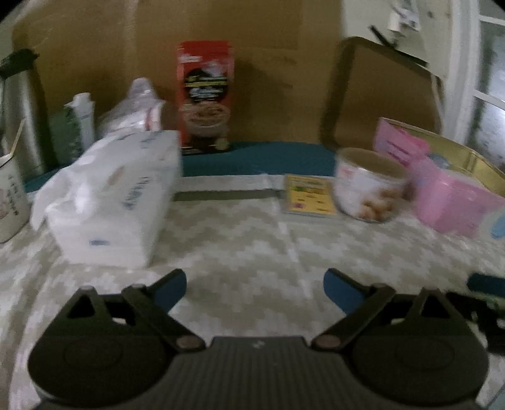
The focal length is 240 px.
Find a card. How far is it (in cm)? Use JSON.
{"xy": [309, 196], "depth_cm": 23.4}
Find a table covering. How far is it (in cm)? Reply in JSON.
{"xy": [239, 239], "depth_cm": 18.7}
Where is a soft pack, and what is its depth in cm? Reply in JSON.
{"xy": [116, 196], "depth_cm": 13.6}
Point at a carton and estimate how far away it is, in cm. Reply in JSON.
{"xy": [205, 94], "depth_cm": 30.2}
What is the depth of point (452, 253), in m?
0.175
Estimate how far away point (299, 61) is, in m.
0.379
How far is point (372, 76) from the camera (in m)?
0.394
